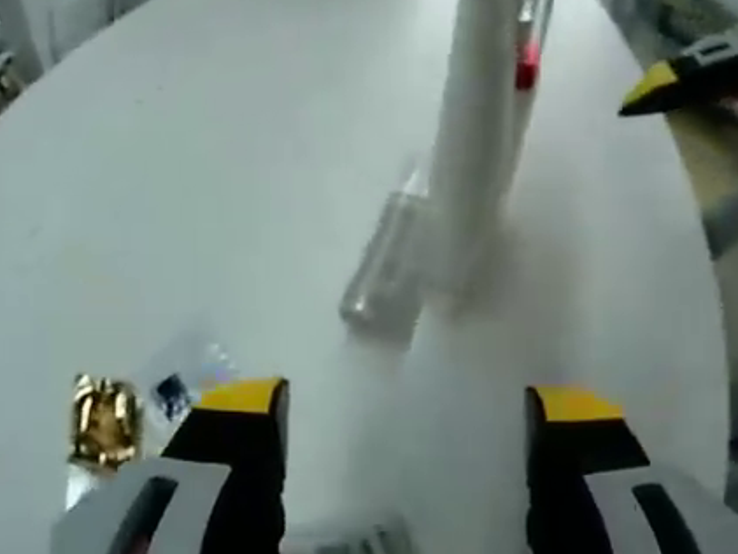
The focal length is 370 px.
The surface at (x=433, y=539) or the small flat packet seen at (x=188, y=372), farther from camera?
(a) the small flat packet seen at (x=188, y=372)
(b) the surface at (x=433, y=539)

a

Please report the distance between the lens and the surface at (x=307, y=304).
(a) 367 millimeters
(b) 220 millimeters
(c) 614 millimeters
(d) 131 millimeters

b

How far off is the surface at (x=503, y=312) from the small flat packet seen at (x=188, y=372)?
(a) 189 millimeters
(b) 336 millimeters

a

How far into the scene is the surface at (x=609, y=200), counting from the camera?
(a) 245 millimeters
(b) 142 millimeters

a

What's the difference between how far the surface at (x=553, y=204) is and how far the surface at (x=503, y=312) is from the camera?
(a) 39 millimeters
(b) 67 millimeters

a

Range to the surface at (x=696, y=134)?
(a) 887 millimeters
(b) 1468 millimeters

b

Say the depth of the surface at (x=295, y=297).
(a) 366 millimeters
(b) 601 millimeters
(c) 223 millimeters

c

